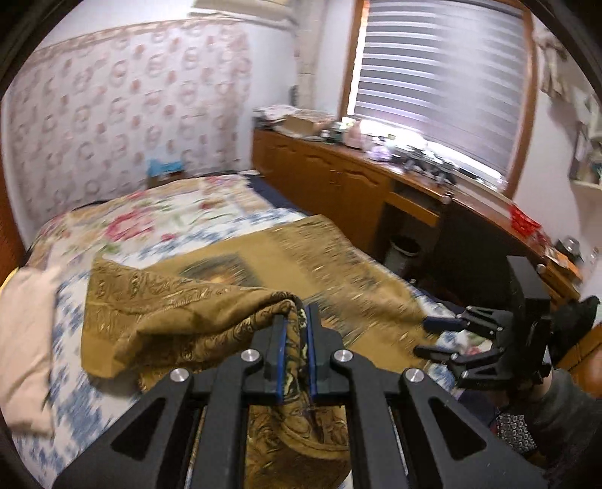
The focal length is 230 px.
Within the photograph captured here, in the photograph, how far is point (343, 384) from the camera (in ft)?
0.239

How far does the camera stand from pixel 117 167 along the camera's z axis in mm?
1371

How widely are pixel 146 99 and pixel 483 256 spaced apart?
2.304 metres

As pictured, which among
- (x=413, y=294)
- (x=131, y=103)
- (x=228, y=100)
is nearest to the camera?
(x=413, y=294)

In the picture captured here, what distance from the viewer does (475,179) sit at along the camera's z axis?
1.053m

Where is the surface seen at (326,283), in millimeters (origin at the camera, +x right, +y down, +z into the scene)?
(39, 49, 323)

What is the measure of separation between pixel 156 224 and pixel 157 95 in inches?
51.57

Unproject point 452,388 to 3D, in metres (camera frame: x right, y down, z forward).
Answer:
(0.193, 0.175, 0.201)

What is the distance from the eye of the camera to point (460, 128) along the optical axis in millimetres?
1070

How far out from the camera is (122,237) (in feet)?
2.539

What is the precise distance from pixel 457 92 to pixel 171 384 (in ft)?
5.839

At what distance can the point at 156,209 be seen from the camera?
0.985 meters

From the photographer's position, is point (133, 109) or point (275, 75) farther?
point (275, 75)

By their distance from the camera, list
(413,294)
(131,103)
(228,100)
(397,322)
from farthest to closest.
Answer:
(228,100) → (131,103) → (413,294) → (397,322)

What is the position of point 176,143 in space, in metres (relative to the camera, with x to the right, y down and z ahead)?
(-1.059, -0.911, 1.635)

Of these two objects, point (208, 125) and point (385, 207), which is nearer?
point (385, 207)

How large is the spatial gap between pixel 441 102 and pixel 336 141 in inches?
35.33

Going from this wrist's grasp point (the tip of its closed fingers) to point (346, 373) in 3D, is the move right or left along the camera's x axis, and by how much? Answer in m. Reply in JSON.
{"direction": "right", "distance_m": 0.018}

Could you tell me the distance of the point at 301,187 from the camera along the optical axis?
5.824 feet

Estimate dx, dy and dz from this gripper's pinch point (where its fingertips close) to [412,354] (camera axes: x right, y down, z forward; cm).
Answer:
(13.4, 8.9, 9.6)

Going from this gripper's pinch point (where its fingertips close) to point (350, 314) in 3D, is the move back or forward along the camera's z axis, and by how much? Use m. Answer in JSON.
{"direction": "forward", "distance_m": 0.145}

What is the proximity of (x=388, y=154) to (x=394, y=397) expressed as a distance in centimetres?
154.3

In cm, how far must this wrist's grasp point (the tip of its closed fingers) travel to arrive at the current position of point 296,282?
18.8

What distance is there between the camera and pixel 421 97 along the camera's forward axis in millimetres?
1189

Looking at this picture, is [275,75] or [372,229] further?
[275,75]

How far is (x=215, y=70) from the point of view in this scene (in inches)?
56.79

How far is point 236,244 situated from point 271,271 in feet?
0.292
